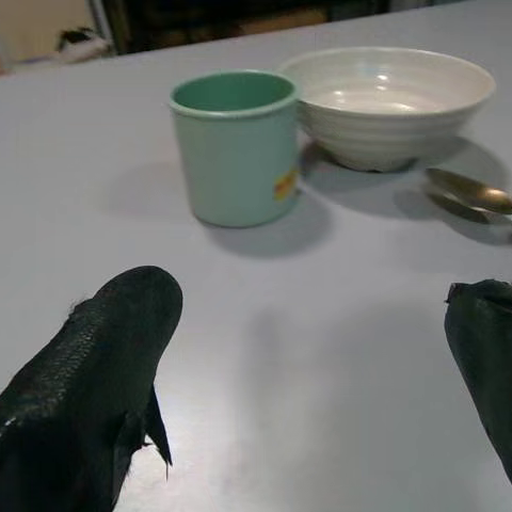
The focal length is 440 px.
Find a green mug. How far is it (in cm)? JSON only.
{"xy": [237, 144], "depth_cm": 26.5}
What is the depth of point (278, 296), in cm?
25.3
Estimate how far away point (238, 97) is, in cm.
32.1
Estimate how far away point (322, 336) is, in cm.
23.0
